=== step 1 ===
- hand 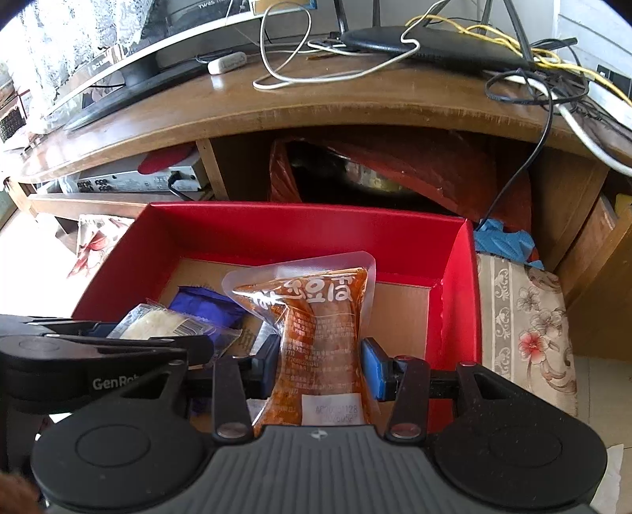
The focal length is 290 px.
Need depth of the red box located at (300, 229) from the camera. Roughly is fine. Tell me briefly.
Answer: Roughly 223 mm from the viewpoint.
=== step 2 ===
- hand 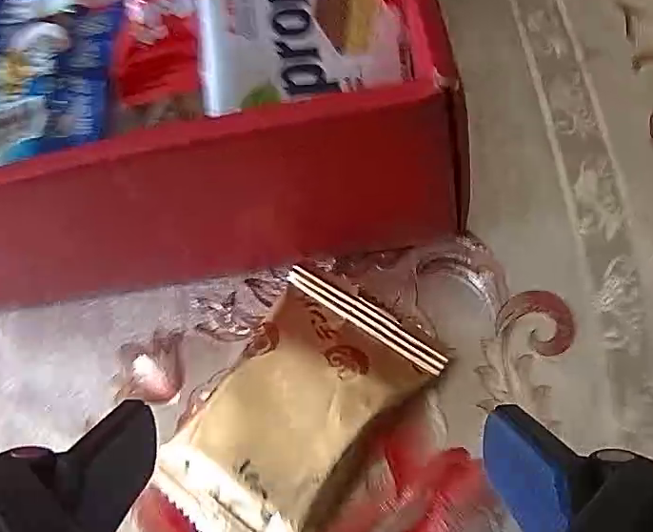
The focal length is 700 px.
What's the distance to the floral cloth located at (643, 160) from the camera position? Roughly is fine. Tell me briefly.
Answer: That's 200 mm.
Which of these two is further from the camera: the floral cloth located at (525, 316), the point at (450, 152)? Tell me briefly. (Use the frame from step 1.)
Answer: It would be the point at (450, 152).
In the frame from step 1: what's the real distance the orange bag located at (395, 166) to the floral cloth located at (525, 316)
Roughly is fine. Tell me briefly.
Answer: approx 188 mm
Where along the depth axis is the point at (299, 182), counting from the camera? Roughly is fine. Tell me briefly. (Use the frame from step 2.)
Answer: 169 mm, roughly.
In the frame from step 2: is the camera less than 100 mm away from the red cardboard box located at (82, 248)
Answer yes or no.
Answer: no
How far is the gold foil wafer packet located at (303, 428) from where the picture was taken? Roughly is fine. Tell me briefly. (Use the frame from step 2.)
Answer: I'd estimate 180 mm.
